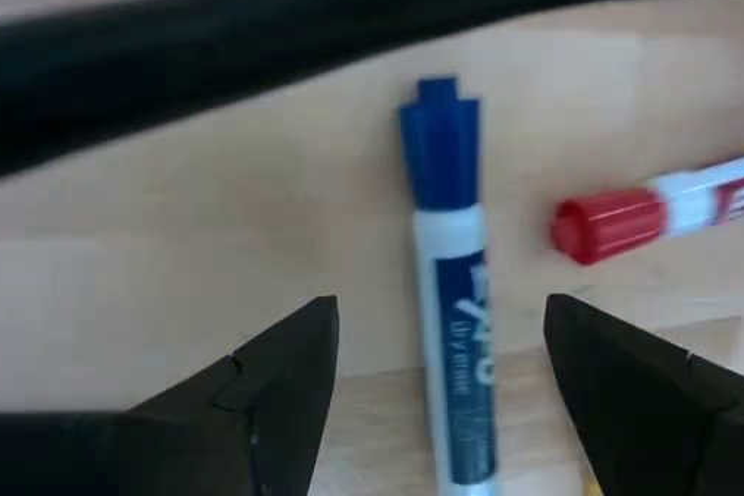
When listing objects in order starting from the image's left edge, does the red-capped marker located at (708, 201) come after or before the gripper?
Answer: After
Looking from the camera, on which side of the blue-capped marker located at (448, 333) would you find the red-capped marker located at (708, 201), right or left?
Answer: Right
